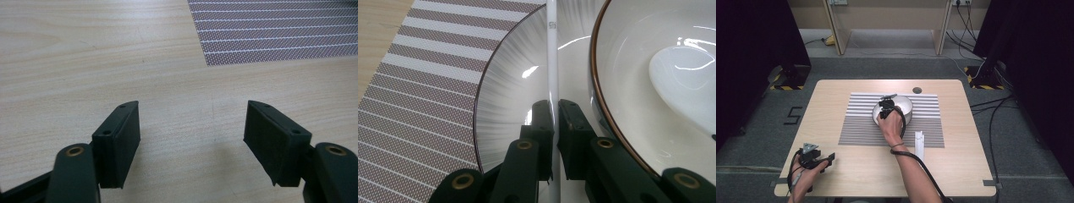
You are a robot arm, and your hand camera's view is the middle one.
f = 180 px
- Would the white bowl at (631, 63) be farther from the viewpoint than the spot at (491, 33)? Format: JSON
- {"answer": false}
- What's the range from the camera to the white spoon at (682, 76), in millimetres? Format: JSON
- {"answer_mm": 107}
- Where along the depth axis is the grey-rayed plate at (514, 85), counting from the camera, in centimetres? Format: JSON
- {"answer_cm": 13.9}
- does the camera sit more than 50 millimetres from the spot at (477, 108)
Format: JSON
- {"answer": true}
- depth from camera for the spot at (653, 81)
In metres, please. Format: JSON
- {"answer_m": 0.109}
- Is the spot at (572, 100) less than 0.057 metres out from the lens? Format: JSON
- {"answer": false}
